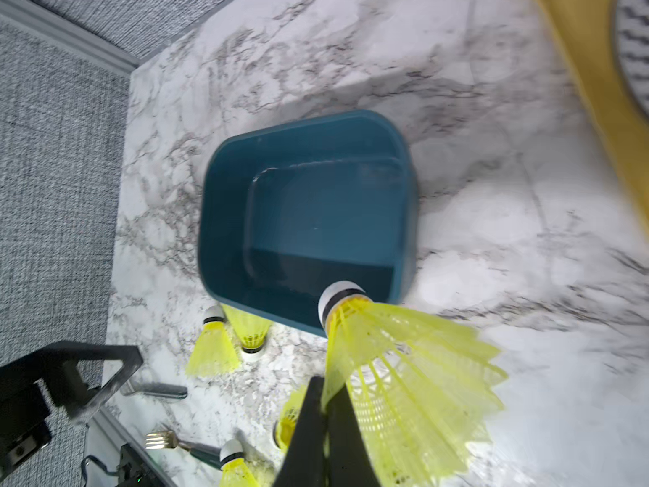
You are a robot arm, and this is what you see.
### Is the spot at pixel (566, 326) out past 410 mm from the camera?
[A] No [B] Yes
[A]

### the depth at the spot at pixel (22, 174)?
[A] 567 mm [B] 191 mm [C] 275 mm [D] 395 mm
[A]

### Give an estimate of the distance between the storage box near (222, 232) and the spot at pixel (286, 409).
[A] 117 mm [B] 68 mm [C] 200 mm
[C]

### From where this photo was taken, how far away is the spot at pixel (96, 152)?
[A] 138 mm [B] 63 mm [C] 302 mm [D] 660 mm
[D]

